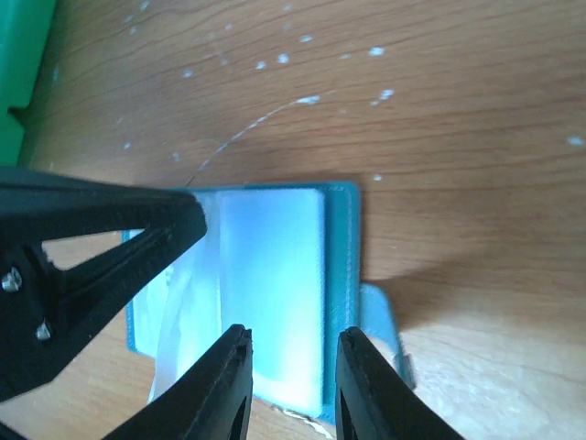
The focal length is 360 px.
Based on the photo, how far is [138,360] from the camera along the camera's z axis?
0.240 metres

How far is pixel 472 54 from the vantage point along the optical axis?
123 millimetres

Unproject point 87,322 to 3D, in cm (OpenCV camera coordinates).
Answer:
(-7.1, 3.6, 12.3)

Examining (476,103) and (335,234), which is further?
(335,234)

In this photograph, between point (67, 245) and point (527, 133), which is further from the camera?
point (67, 245)

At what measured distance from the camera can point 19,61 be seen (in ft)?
0.888

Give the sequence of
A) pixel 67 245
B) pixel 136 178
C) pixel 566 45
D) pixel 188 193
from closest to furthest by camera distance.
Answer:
pixel 566 45 → pixel 188 193 → pixel 136 178 → pixel 67 245

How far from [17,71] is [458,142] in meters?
0.319

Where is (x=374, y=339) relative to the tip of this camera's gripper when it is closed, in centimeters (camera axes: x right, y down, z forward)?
(3.3, 1.8, 5.2)

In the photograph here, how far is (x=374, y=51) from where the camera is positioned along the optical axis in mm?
141

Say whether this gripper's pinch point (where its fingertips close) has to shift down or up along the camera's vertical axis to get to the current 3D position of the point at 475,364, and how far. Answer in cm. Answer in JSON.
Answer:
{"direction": "down", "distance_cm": 2.0}

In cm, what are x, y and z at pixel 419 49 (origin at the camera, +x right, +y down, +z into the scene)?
(4.7, -6.3, 13.2)

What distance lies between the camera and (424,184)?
135mm

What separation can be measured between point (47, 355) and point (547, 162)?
17.3 cm

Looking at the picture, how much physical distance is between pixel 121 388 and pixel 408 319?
218 millimetres

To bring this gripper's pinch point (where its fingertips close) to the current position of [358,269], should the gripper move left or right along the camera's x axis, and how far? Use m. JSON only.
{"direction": "right", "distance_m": 0.026}

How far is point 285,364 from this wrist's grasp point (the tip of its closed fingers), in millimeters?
74

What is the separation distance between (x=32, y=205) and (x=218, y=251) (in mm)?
88

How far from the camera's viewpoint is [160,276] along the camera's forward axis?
8.49 inches

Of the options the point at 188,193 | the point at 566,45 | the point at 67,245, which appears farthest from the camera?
the point at 67,245

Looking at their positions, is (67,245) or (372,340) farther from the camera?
(67,245)

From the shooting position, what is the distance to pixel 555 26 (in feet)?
0.363

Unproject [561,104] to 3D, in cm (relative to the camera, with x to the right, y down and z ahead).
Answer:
(8.4, -3.6, 11.1)

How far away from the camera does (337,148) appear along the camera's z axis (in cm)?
15.3

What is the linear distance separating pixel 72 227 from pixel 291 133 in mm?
97

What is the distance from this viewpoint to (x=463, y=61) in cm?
12.5

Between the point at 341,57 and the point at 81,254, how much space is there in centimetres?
23.7
